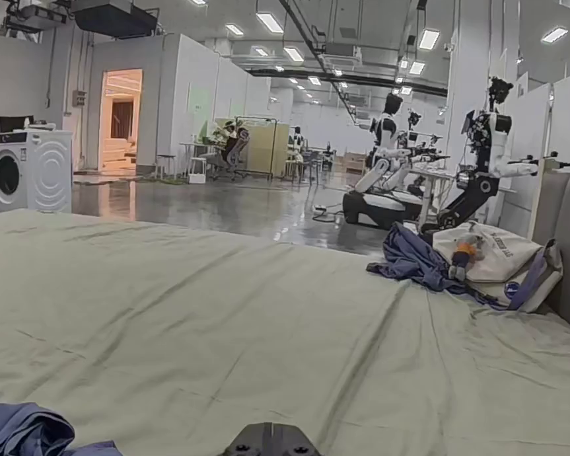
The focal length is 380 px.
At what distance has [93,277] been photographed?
0.71 m

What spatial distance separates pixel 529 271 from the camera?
0.77m

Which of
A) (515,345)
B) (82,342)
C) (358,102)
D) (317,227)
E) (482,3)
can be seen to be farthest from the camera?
(358,102)

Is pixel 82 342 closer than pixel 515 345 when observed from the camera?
Yes

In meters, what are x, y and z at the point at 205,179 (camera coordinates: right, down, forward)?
(-1.471, -0.924, 6.911)

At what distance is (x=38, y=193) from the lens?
2.74 m

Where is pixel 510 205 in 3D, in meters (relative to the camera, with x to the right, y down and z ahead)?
(2.463, -0.308, 3.671)

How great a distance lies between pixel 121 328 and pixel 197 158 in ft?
21.85

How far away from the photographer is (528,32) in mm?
5812

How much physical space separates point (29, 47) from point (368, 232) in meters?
7.55

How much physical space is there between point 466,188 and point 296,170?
505.5 cm

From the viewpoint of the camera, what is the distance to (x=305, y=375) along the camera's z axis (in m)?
0.47

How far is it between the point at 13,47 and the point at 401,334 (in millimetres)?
8529

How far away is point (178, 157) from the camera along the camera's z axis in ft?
23.44

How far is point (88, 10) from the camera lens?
5.69 m

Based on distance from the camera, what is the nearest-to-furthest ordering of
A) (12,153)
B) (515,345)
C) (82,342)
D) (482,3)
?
(82,342) → (515,345) → (12,153) → (482,3)

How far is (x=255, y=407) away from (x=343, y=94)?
766.7 centimetres

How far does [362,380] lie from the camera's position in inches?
18.18

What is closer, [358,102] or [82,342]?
[82,342]

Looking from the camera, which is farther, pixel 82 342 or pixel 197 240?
pixel 197 240

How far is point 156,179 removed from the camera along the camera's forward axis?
681.2 cm

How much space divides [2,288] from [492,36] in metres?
6.89

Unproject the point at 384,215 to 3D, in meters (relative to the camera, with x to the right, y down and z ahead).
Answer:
(1.122, -0.151, 4.155)
